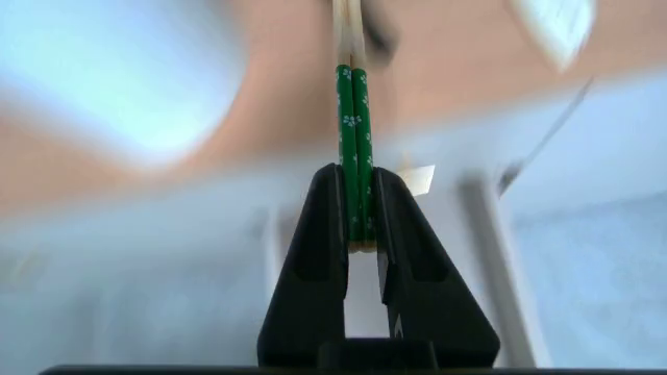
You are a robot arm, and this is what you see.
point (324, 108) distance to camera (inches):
10.7
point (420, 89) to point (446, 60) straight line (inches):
1.2
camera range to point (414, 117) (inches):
9.9
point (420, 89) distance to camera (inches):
10.1
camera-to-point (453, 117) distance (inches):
9.6
